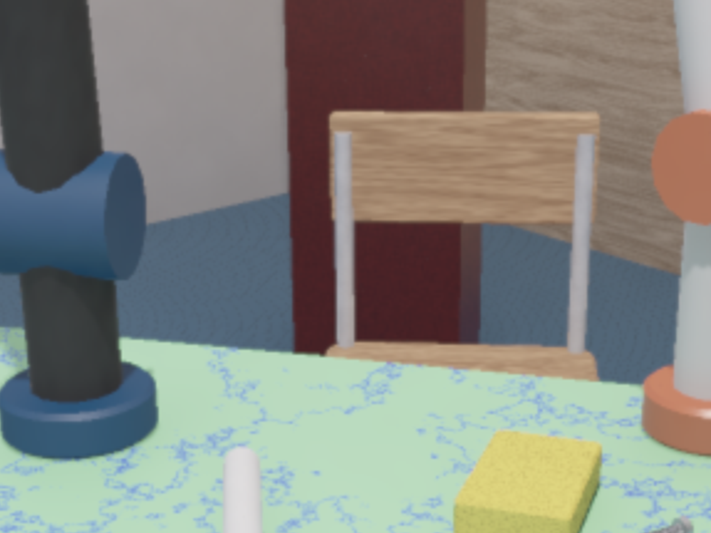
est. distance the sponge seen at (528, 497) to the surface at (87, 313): 13.2 inches
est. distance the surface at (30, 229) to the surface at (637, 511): 17.3 inches
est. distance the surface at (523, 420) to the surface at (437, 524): 6.9 inches
